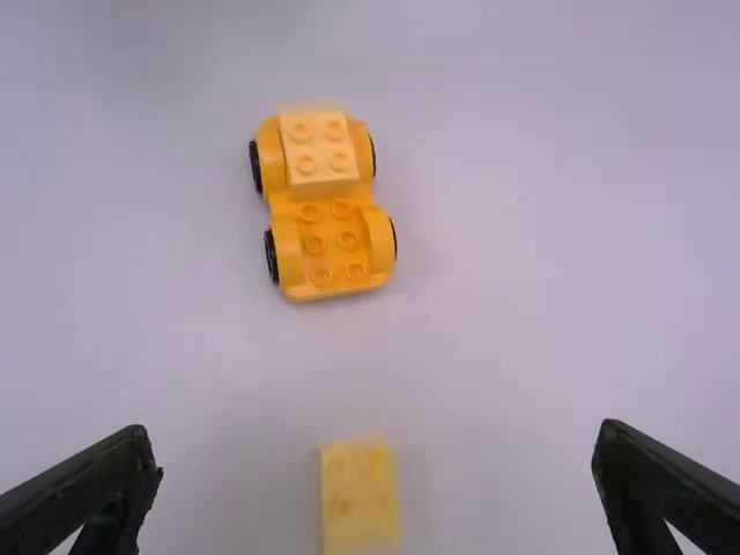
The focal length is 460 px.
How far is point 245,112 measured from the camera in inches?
9.79

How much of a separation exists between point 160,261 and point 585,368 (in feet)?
0.751

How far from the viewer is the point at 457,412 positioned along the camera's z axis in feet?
0.746

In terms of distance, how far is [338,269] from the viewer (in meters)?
0.213

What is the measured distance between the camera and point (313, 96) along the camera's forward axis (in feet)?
0.851

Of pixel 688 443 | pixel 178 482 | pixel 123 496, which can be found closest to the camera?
pixel 123 496

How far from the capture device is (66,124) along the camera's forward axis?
228mm

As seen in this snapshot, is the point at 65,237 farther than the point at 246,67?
No

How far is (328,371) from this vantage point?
0.723 ft

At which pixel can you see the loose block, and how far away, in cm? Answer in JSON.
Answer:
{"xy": [360, 498], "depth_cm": 18.9}

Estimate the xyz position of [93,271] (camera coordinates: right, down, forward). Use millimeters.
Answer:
(-131, -6, 212)

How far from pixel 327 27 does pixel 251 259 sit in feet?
0.509

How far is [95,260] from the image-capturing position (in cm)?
21.3

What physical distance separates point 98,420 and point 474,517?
17.8cm

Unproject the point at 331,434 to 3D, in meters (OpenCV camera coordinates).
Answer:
(-0.019, 0.071, 0.213)

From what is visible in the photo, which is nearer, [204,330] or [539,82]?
[204,330]

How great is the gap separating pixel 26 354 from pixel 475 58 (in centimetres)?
29.6

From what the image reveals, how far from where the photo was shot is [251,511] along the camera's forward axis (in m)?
0.198
